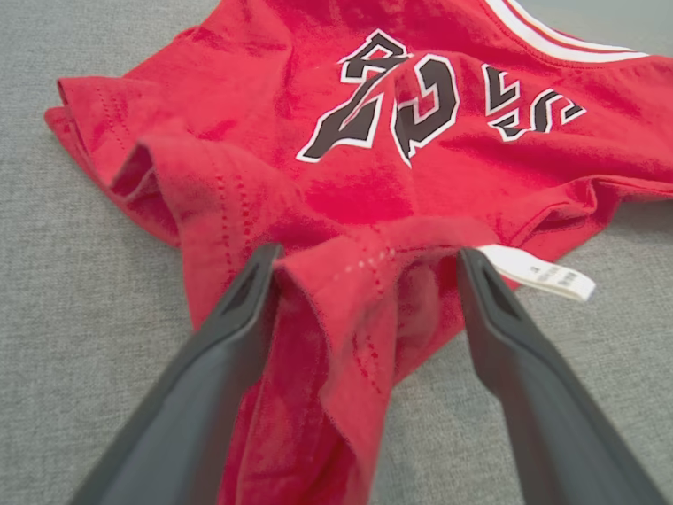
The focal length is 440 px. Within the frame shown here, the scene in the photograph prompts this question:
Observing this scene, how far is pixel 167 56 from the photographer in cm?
20.9

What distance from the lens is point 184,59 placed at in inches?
8.32

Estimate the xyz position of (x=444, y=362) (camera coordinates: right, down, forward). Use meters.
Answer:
(0.039, 0.040, 0.157)

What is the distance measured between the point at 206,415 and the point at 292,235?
75 millimetres

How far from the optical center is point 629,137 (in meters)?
0.22

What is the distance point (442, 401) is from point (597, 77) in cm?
22.0

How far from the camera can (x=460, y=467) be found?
14.1cm

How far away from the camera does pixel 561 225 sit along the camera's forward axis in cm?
20.0

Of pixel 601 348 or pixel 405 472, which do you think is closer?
pixel 405 472

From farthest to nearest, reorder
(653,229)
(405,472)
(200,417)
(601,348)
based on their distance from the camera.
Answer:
1. (653,229)
2. (601,348)
3. (405,472)
4. (200,417)

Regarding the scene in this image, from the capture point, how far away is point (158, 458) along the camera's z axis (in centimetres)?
6.2

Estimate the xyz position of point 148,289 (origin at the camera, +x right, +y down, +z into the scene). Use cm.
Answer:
(-6.5, 1.3, 15.3)

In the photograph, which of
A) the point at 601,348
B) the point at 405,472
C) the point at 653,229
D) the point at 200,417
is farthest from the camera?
the point at 653,229

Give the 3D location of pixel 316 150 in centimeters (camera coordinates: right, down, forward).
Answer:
(-0.9, -4.6, 19.2)

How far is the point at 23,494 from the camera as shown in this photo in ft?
0.39

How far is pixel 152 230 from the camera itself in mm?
160

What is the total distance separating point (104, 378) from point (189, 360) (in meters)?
0.08

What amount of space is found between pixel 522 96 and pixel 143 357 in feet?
0.71

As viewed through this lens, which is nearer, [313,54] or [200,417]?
[200,417]

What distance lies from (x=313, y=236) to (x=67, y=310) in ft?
0.28

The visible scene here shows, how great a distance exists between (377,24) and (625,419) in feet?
0.78

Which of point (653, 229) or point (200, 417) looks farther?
point (653, 229)

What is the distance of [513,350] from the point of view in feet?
0.25
